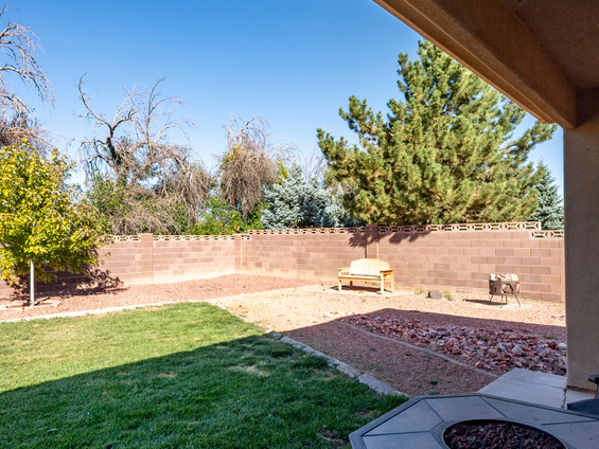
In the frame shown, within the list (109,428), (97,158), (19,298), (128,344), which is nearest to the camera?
(109,428)

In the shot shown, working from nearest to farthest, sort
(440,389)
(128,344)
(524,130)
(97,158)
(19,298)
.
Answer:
(440,389), (128,344), (19,298), (524,130), (97,158)

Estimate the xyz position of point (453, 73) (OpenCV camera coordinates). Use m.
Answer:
(3.65, -3.55, 10.40)

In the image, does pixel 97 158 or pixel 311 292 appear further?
pixel 97 158

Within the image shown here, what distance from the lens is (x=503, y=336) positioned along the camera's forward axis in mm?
5485

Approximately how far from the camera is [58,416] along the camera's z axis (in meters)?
3.19

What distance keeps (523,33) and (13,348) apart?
5709 mm

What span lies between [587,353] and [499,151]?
28.7 feet

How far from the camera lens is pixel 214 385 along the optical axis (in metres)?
3.77

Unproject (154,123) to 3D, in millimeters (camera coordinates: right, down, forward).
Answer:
(-4461, -3132, 14330)

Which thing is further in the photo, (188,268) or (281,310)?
(188,268)

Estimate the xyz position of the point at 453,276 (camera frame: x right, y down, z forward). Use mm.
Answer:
(3175, 1084, 8961)

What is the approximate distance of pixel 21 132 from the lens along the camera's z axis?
36.6 ft

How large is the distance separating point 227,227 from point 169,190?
2230 millimetres

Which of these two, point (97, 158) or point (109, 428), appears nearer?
point (109, 428)

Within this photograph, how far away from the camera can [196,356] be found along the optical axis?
185 inches

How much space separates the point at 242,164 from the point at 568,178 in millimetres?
12099

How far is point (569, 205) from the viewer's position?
3.49 metres

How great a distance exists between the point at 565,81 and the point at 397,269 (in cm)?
698

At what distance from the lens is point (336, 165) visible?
10.8m

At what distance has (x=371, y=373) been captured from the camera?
4112 mm

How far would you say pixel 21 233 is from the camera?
24.8 ft

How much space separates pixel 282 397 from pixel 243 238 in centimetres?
982
